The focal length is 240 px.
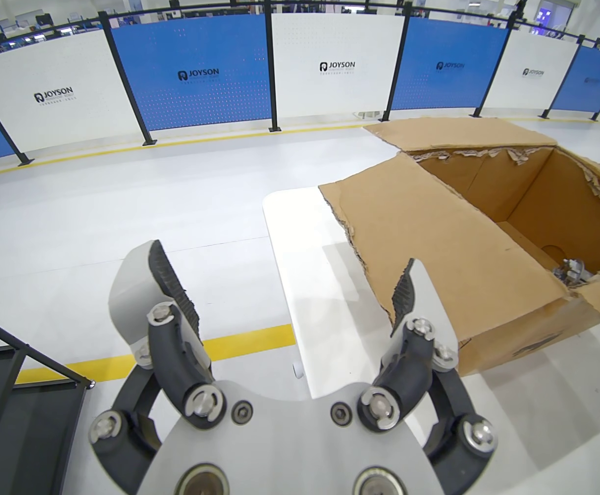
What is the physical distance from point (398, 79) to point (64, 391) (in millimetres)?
3756

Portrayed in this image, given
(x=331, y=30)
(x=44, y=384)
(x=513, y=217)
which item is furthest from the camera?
(x=331, y=30)

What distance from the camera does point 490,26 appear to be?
8.135ft

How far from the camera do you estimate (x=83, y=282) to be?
45.40 inches

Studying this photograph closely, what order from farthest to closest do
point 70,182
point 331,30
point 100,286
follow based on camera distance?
point 331,30 → point 70,182 → point 100,286

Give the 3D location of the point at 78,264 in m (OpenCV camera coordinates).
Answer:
(-1.277, 0.095, 1.239)

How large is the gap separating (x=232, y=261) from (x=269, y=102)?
2.114m

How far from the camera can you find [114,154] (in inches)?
88.64

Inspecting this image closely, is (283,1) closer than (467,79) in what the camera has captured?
Yes

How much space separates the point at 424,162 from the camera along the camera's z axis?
32.4cm

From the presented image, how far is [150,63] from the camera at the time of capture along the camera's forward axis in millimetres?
2043

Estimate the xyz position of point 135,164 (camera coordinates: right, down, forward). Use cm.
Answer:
(-155.0, -78.4, 210.0)

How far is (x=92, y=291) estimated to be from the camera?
111.4cm

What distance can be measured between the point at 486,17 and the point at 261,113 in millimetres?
2773

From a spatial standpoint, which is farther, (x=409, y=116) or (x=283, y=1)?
(x=409, y=116)

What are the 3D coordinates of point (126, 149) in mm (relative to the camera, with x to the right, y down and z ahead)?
(-1834, -1038, 2341)

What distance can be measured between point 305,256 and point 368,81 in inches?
120.55

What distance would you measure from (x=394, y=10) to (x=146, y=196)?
3.022 m

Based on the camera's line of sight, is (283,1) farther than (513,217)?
Yes

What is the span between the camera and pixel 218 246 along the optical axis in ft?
4.502

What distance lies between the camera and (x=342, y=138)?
8.571ft

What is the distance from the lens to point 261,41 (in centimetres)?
217.7

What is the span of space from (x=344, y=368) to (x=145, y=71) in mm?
2982
